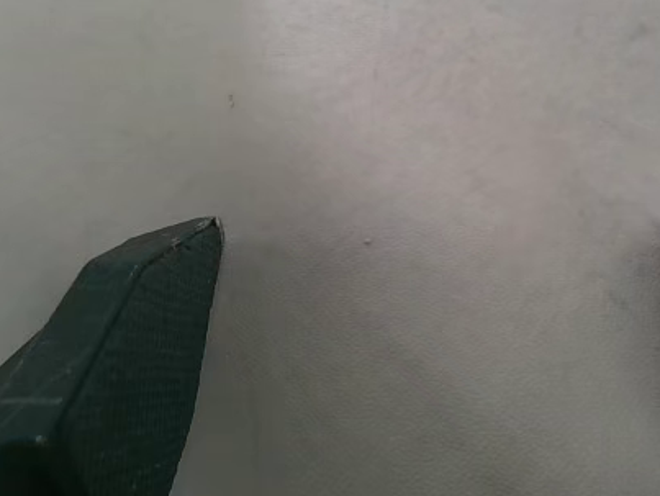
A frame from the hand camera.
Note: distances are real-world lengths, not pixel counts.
Operator: What's the as-the-crow-flies distance from pixel (598, 486) to pixel (628, 331)?
Robot: Pixel (598, 486) and pixel (628, 331) are 1 inch apart.
Operator: Is it the case that pixel (628, 331) lies farther from the camera than pixel (210, 89)?
Robot: No
Operator: Could you estimate how far pixel (207, 349) is from the camera?
Robot: Pixel (207, 349) is at a depth of 4 inches.
